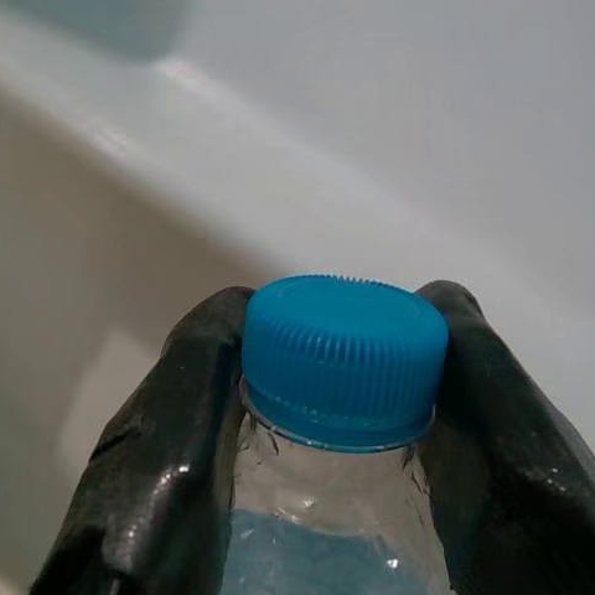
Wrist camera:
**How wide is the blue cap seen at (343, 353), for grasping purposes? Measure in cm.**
2.8 cm

